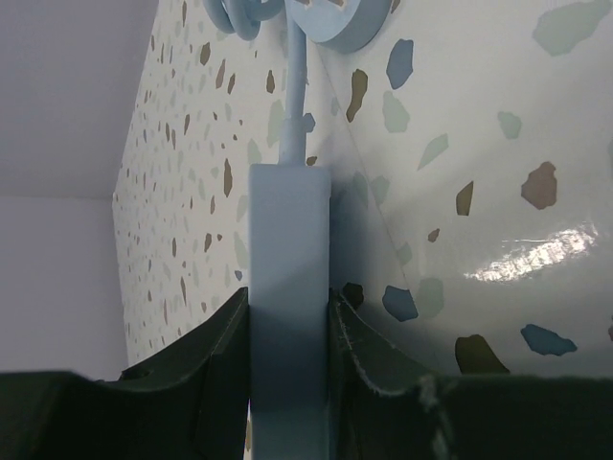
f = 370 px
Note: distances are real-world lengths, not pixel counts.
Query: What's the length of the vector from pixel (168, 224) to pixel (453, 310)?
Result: about 12.6 in
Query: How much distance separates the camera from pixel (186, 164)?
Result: about 12.5 in
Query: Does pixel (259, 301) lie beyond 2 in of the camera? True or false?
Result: true
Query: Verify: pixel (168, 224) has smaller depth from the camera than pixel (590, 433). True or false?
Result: false
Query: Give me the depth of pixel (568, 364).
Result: about 3.4 in
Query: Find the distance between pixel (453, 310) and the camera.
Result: about 4.4 in
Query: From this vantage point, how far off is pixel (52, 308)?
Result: about 23.9 in
